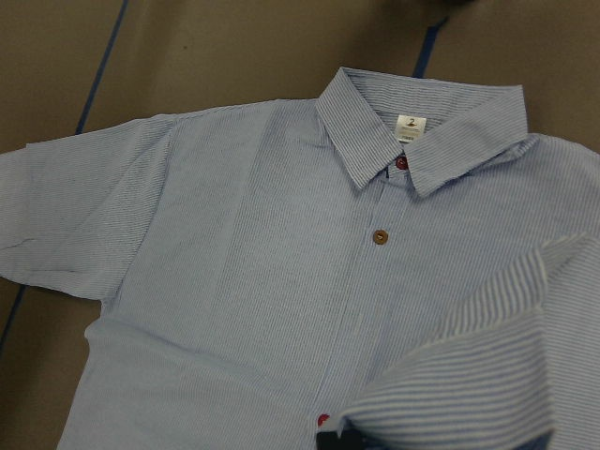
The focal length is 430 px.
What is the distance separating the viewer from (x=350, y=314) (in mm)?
390

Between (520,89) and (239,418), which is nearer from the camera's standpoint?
(520,89)

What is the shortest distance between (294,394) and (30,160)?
465mm

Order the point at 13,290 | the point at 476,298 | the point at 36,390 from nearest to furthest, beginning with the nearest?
the point at 476,298 < the point at 36,390 < the point at 13,290

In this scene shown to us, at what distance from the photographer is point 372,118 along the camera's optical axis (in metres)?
0.41

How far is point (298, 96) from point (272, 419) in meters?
0.32

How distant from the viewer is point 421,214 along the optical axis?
384 mm

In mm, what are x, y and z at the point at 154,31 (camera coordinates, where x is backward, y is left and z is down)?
(-537, 182, -239)

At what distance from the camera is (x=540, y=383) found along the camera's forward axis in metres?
0.17

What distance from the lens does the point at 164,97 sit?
51.4 cm

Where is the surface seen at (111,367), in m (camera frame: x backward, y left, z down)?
(-0.474, 0.208, 0.157)

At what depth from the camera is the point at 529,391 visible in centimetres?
16.7

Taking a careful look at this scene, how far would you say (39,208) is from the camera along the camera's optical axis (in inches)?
21.91

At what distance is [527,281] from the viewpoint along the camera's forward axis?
0.21 meters

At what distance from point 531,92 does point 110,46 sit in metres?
0.50

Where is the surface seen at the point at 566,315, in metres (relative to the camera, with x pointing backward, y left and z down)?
(-0.280, -0.172, 0.059)

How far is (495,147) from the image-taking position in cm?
36.0

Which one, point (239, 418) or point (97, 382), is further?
point (97, 382)

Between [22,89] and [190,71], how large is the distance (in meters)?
0.28

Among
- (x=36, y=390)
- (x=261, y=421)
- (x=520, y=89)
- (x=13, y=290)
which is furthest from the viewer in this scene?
(x=13, y=290)

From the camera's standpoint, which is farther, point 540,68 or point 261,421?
point 261,421

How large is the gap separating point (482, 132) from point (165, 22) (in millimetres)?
399

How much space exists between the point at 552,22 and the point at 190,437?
19.89 inches
